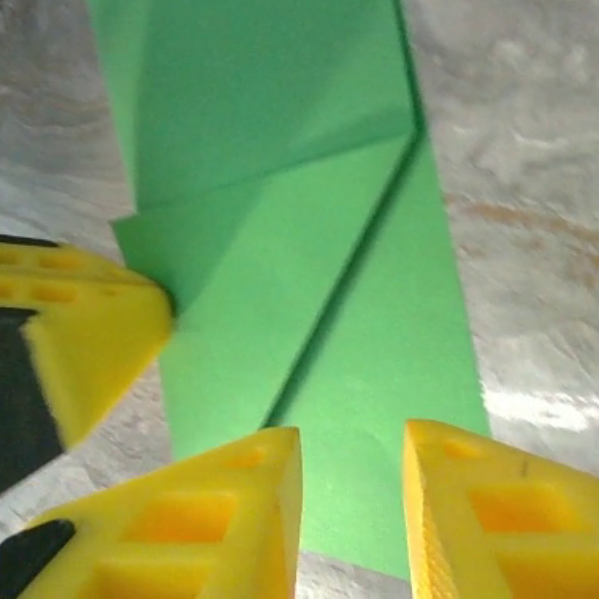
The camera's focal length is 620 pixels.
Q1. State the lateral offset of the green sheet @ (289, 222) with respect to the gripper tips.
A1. 1.4 centimeters left

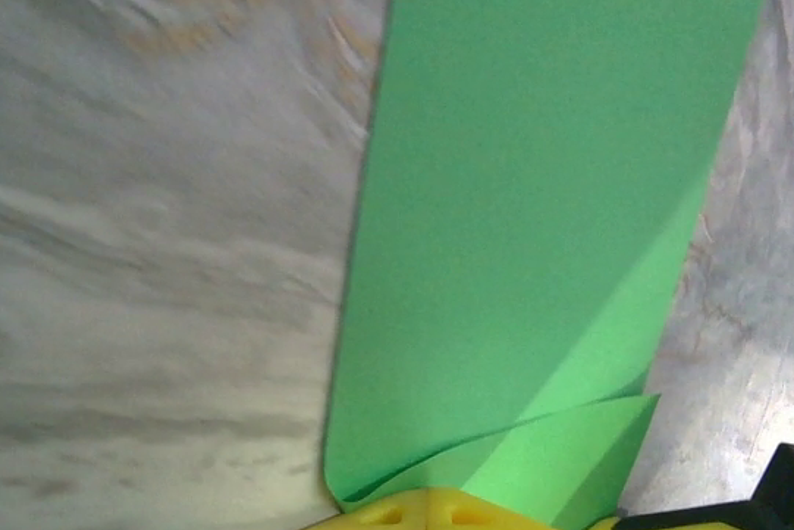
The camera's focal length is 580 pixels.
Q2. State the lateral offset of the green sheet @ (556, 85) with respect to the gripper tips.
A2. 2.0 centimeters right

